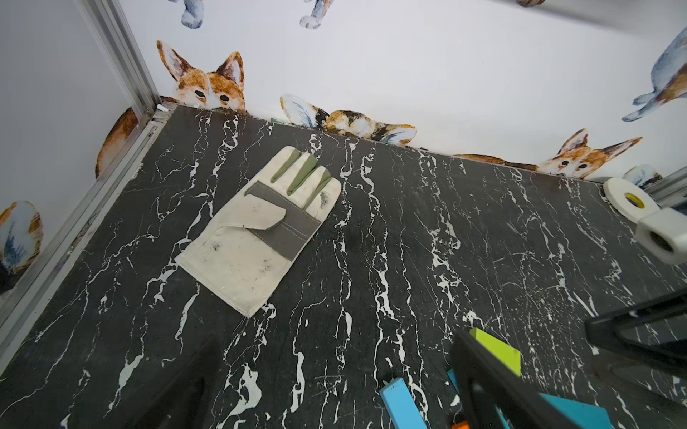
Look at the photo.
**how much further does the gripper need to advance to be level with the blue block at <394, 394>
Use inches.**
3.4 in or so.

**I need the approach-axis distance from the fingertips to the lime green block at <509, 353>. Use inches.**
Approx. 5.3 in.

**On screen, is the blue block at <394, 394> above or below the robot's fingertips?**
The blue block at <394, 394> appears below the robot's fingertips in the camera image.

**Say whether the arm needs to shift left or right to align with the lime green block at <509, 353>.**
Right, that's it.

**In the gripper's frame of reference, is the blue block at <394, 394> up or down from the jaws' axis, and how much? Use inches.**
7.9 in down in the tool frame.

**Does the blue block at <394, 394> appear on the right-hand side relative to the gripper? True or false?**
True

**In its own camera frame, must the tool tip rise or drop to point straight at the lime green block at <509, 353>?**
Down, in the camera frame.

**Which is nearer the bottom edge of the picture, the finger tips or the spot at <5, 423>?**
The spot at <5, 423> is nearer the bottom of the picture than the finger tips.

